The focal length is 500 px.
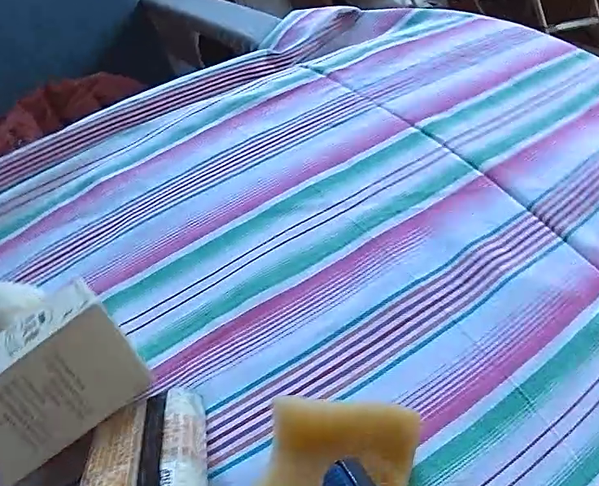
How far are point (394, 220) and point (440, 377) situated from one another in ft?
0.344

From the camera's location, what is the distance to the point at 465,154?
33.2cm

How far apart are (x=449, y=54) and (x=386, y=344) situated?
0.325m

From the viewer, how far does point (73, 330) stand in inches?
7.33

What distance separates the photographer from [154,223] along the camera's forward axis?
1.063 ft

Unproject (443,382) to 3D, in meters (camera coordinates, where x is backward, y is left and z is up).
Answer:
(-0.219, -0.069, -0.060)

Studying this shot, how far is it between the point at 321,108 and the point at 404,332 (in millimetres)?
217

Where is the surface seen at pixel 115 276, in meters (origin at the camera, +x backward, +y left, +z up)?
(-0.295, 0.114, -0.020)

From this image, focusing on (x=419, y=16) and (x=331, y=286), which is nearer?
(x=331, y=286)

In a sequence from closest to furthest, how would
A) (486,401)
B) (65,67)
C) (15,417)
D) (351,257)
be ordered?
(15,417)
(486,401)
(351,257)
(65,67)

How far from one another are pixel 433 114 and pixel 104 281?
0.271 metres

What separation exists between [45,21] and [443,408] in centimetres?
84.7

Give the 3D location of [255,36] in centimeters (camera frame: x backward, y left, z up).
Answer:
(-55.7, 3.9, 24.5)

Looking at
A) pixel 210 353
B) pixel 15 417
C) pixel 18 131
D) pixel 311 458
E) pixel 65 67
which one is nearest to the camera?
pixel 311 458

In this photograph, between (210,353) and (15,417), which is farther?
(210,353)

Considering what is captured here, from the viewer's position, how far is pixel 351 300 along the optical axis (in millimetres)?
259

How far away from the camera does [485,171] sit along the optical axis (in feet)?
1.045

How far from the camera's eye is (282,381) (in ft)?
0.754

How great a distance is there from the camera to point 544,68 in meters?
0.412

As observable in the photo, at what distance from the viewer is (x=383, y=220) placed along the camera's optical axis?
0.297 meters

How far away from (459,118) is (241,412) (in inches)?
10.72

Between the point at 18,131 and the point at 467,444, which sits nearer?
the point at 467,444

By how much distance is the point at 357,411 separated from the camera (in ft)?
0.515
